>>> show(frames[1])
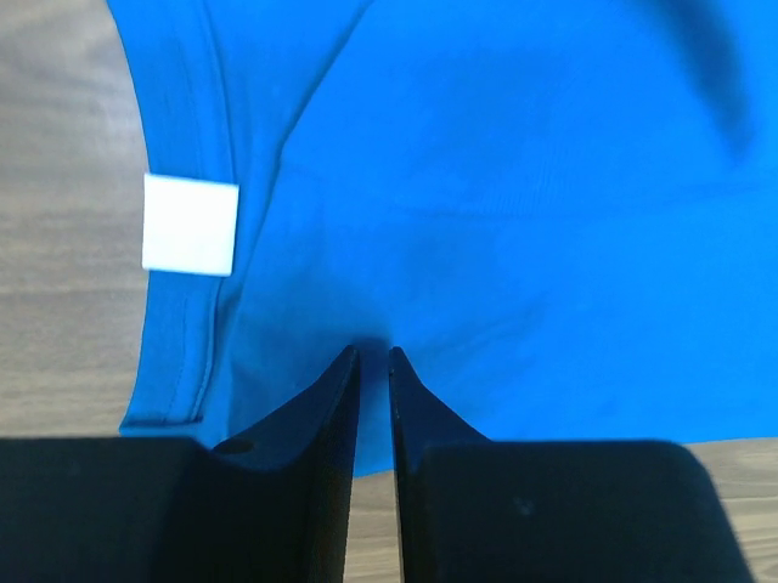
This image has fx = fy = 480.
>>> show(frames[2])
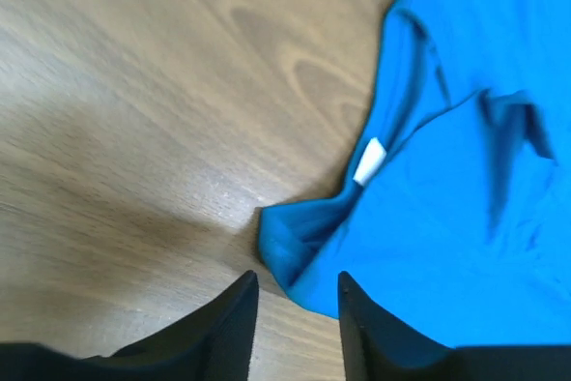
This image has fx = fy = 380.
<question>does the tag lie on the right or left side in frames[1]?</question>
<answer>Left</answer>
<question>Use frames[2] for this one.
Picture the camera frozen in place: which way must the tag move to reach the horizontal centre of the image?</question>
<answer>Left</answer>
